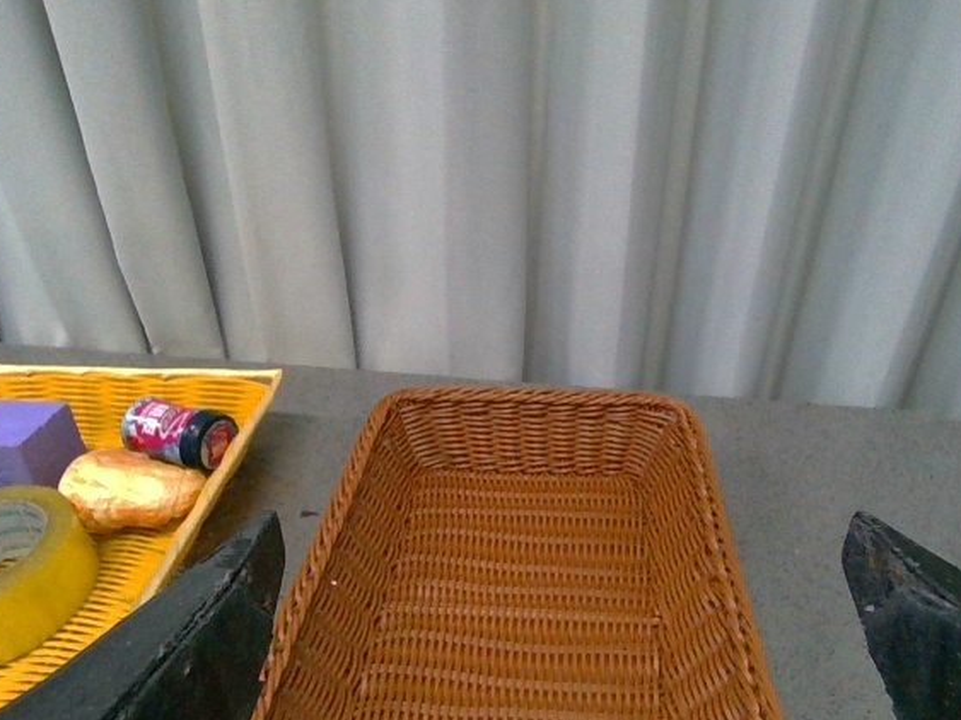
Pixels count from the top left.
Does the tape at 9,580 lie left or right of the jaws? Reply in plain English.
For alignment with the tape at 9,580, the direction of travel is left.
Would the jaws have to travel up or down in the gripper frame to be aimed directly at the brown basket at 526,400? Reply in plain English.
For pointing at the brown basket at 526,400, the required vertical shift in the gripper frame is down.
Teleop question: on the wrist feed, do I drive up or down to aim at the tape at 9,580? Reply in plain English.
Seen from the hand camera, aiming at the tape at 9,580 calls for a shift down.
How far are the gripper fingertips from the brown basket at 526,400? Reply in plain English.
Right now, the brown basket at 526,400 is 42.2 cm from the gripper tips.
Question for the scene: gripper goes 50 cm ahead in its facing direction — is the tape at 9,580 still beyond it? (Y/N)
N
